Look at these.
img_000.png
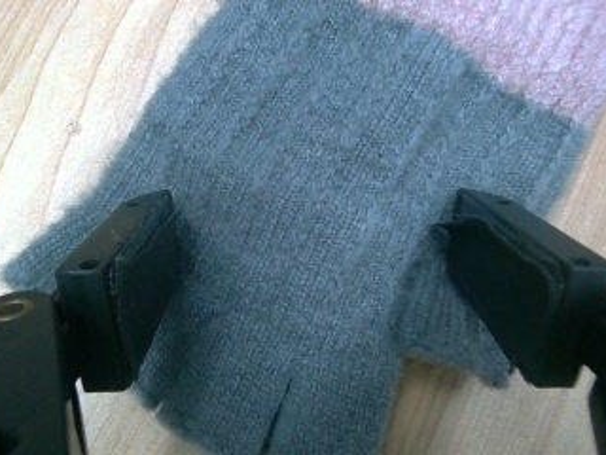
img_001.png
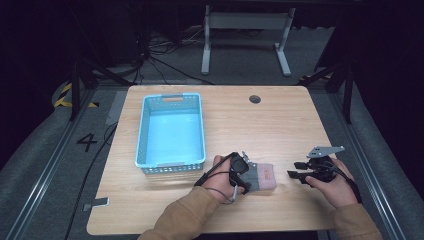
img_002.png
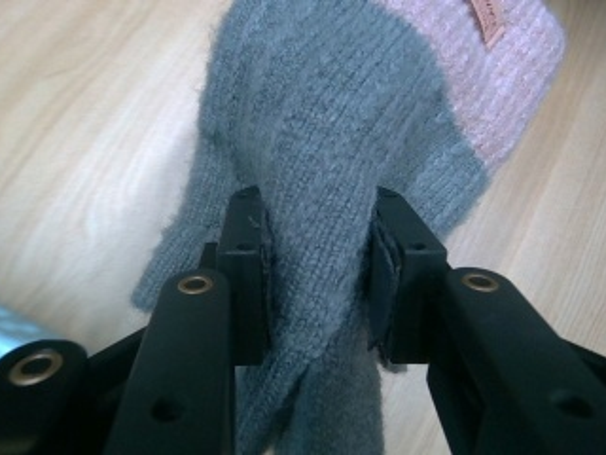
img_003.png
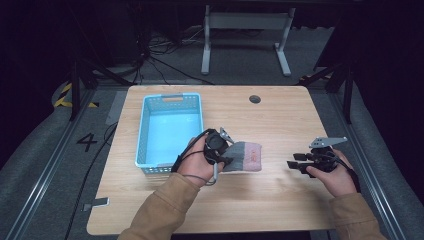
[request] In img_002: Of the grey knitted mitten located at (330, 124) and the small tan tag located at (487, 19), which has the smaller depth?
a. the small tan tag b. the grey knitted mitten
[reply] b
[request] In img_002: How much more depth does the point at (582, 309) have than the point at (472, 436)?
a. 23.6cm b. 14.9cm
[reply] b
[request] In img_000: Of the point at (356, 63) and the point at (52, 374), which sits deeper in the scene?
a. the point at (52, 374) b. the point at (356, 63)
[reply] b
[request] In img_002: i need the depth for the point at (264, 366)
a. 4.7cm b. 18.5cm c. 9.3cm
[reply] c
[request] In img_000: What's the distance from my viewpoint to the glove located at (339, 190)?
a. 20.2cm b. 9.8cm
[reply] b
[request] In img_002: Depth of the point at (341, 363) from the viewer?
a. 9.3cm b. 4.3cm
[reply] a
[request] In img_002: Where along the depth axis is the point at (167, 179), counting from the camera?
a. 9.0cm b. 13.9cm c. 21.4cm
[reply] c
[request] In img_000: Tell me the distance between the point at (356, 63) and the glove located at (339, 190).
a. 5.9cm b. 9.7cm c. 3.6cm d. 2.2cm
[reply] c
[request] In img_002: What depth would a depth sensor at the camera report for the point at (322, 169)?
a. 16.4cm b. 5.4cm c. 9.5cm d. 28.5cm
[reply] c
